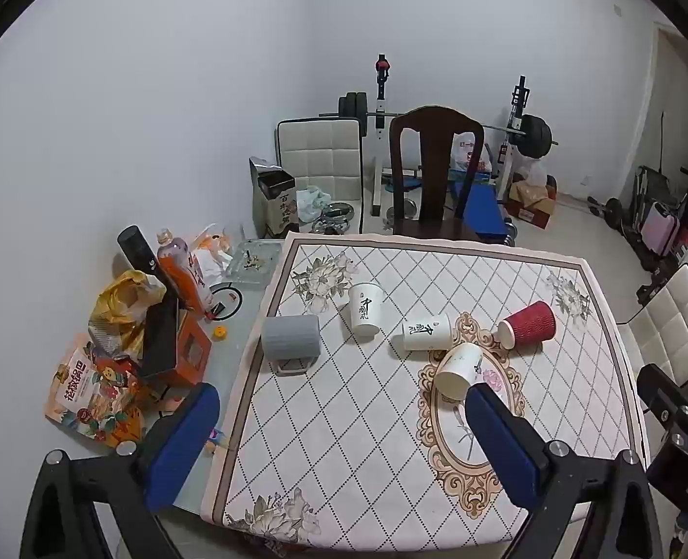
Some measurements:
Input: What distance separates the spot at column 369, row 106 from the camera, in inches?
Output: The depth is 75.9 inches.
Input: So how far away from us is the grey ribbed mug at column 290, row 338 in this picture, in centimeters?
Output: The grey ribbed mug at column 290, row 338 sits about 49.8 centimeters away.
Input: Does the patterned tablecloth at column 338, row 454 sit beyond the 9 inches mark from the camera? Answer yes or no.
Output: Yes
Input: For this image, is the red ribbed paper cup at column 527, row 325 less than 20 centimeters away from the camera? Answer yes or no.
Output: No
